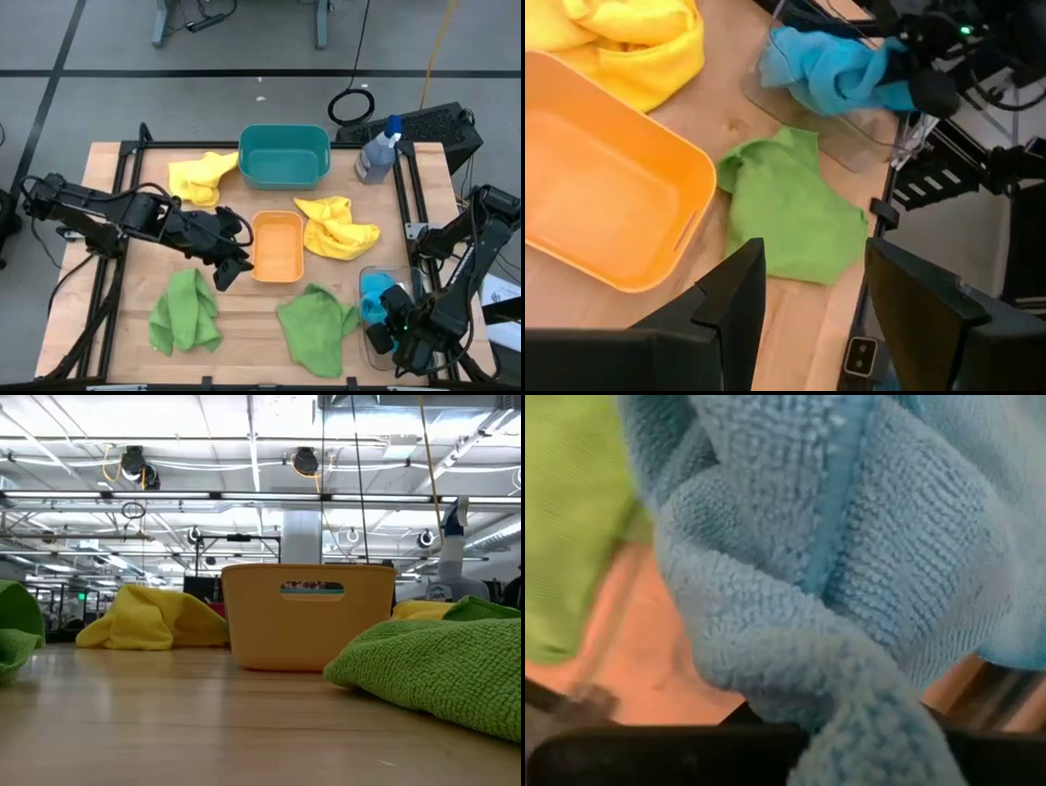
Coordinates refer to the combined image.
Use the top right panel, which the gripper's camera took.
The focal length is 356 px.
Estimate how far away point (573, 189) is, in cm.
34.6
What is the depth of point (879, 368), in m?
0.406
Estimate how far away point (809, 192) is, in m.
0.468
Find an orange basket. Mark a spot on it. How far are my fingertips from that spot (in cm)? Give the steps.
Where the fingertips would meet: at (815, 259), depth ≈ 11.0 cm
Orange basket: at (572, 183), depth ≈ 34.8 cm
Forward = object depth - fingertip depth = 34.8 - 11.0 = 23.8 cm
Right of the fingertips ≈ -21.8 cm
Down from the fingertips ≈ -3.3 cm
Distance = √(forward² + right² + down²) = √(23.8² + (-21.8)² + (-3.3)²) = 32.4 cm
